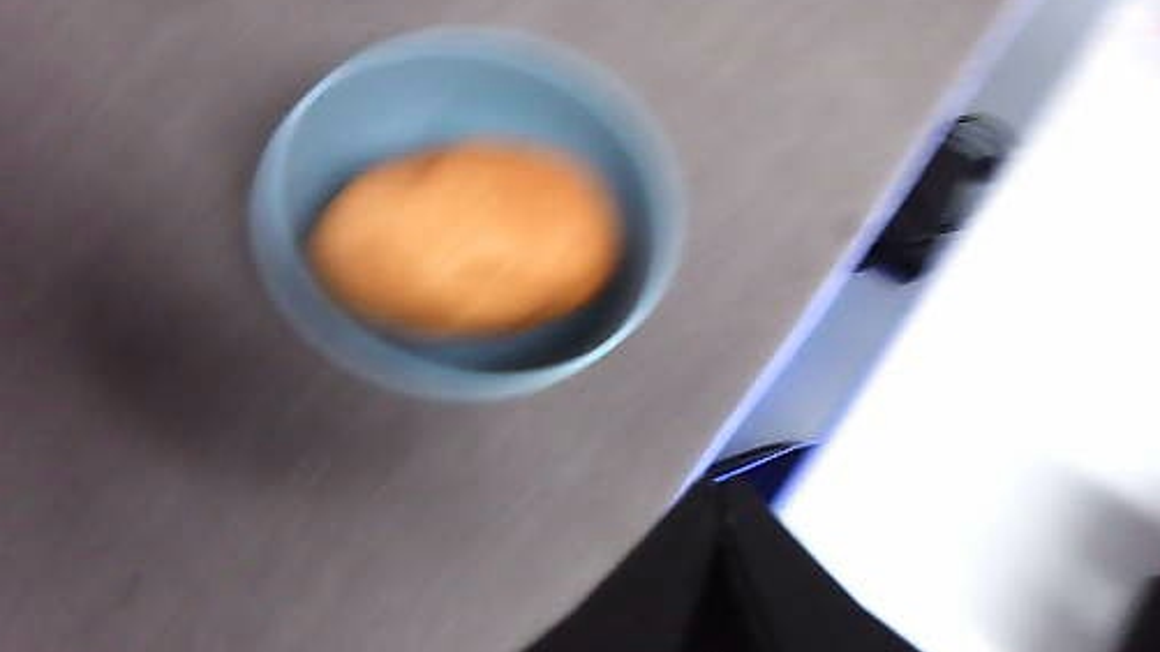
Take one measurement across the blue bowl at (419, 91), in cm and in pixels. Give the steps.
Actual span ≈ 12.6 cm
Opposite edges: (250, 215), (680, 215)
Apparent span = 680 - 250 = 430 px
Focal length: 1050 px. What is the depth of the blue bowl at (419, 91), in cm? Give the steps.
Depth = focal length · actual span / apparent span = 1050 · 12.6 / 430 = 30.8 cm
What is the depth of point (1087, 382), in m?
0.417
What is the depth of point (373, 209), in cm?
31.1
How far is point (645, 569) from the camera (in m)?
0.104
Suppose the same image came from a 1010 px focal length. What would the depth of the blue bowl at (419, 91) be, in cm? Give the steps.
Depth = focal length · actual span / apparent span = 1010 · 12.6 / 430 = 29.6 cm
